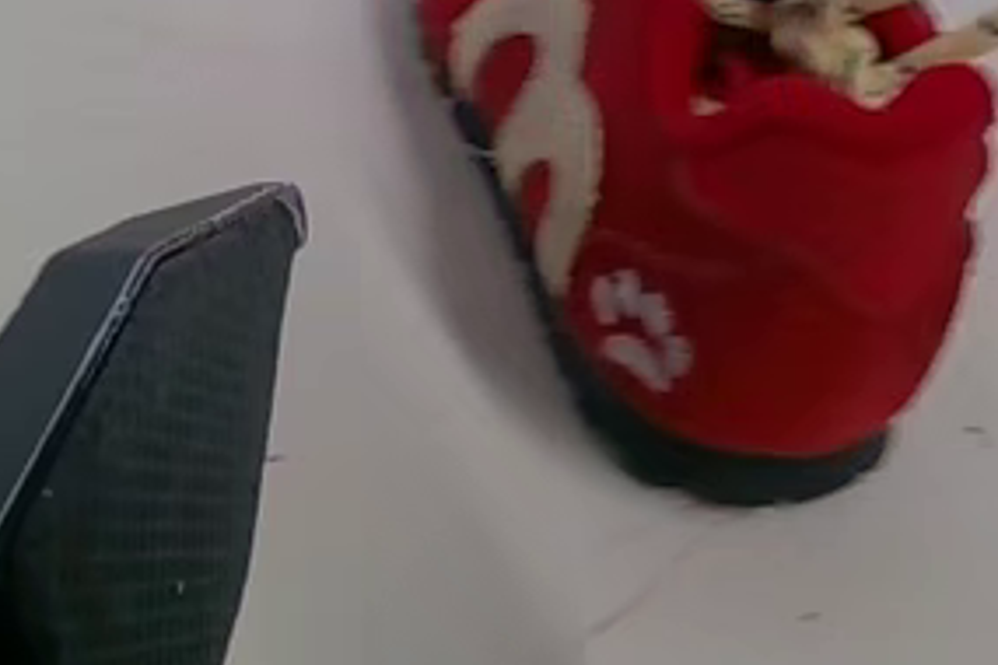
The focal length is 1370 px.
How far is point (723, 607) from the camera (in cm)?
19.5
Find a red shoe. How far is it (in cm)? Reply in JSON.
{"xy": [737, 183], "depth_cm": 17.7}
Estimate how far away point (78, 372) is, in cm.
6.8
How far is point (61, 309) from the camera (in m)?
0.07
